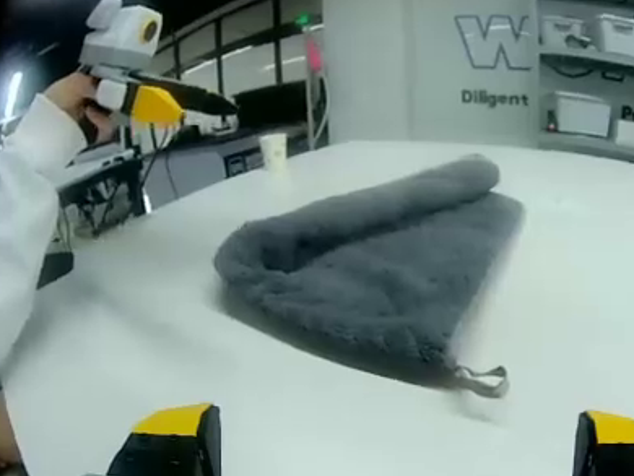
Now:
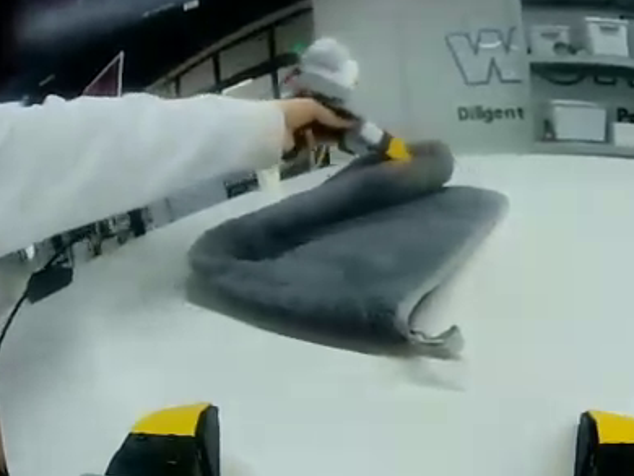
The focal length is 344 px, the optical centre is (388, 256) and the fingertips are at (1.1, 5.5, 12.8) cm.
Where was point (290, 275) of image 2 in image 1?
[325, 292]
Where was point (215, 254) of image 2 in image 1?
[243, 261]
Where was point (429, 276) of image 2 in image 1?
[470, 304]
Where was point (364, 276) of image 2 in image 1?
[404, 300]
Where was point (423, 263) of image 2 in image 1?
[462, 289]
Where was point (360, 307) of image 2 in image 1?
[410, 342]
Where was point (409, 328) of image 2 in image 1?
[456, 363]
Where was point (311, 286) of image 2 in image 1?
[349, 307]
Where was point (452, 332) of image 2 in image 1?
[500, 373]
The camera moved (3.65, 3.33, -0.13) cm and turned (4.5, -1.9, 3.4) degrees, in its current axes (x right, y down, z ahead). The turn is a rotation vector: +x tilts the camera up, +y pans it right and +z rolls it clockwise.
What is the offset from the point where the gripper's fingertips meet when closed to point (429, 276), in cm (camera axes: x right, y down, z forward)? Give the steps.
Same point in image 1: (470, 304)
Lens distortion: small
Without the rotation = (470, 304) rotated by (-4.5, 1.9, -3.4) degrees = (487, 327)
Disparity in x = 487 − 429 = 58 px
Pixels from centre = 487 − 388 = 99 px
Depth = (focal length × move right − pixels from centre × move ahead) / disparity = (344 × 3.65 − 99 × (-0.13)) / 58 = (1255.6 − (-12.87)) / 58 = 1268.47 / 58 = 21.9 cm
Right of the camera = (x − centre x) × depth / focal length = (429 − 388) × 21.9 / 344 = 2.6 cm
Down from the camera = (y − centre y) × depth / focal length = (276 − 256) × 21.9 / 344 = 1.3 cm
Offset = (right, down, depth) − fingertips = (2.6, 1.3, 21.9) − (1.1, 5.5, 12.8) = (1.5, -4.2, 9.1) cm
If I closed now, would that point be between the fingertips? no
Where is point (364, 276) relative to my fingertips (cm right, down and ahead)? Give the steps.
Same point in image 1: (404, 300)
Lens distortion: small
Without the rotation = (404, 300) rotated by (-4.5, 1.9, -3.4) degrees = (419, 327)
Disparity in x = 419 − 364 = 55 px
Pixels from centre = 419 − 388 = 31 px
Depth = (focal length × move right − pixels from centre × move ahead) / disparity = (344 × 3.65 − 31 × (-0.13)) / 55 = (1255.6 − (-4.03)) / 55 = 1259.63 / 55 = 22.9 cm
Right of the camera = (x − centre x) × depth / focal length = (364 − 388) × 22.9 / 344 = -1.6 cm
Down from the camera = (y − centre y) × depth / focal length = (276 − 256) × 22.9 / 344 = 1.3 cm
Offset = (right, down, depth) − fingertips = (-1.6, 1.3, 22.9) − (1.1, 5.5, 12.8) = (-2.7, -4.2, 10.1) cm
If I closed now, would that point be between the fingertips? no
